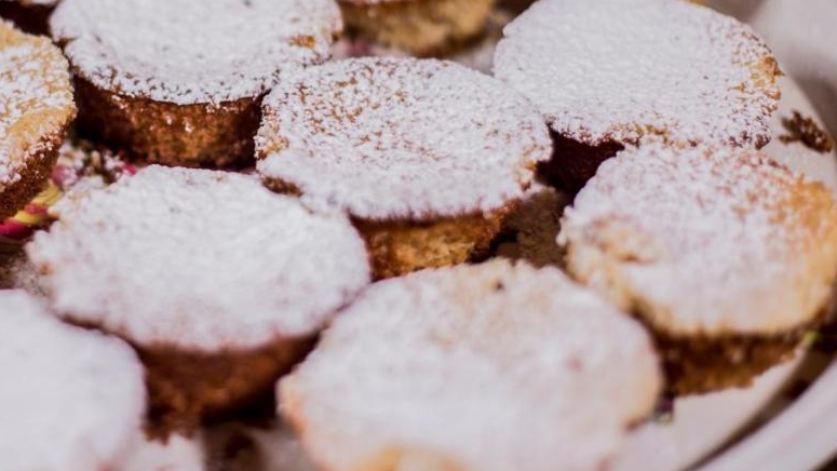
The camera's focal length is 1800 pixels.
the surface at [441, 226]–the mini cake at pixel [471, 399] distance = 5.5 centimetres.
distance camera to the mini cake at pixel [471, 399] = 32.4 centimetres.
the surface at [441, 226] distance from viewpoint = 37.1 centimetres.
lens-to-surface at [349, 160] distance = 38.0 centimetres.
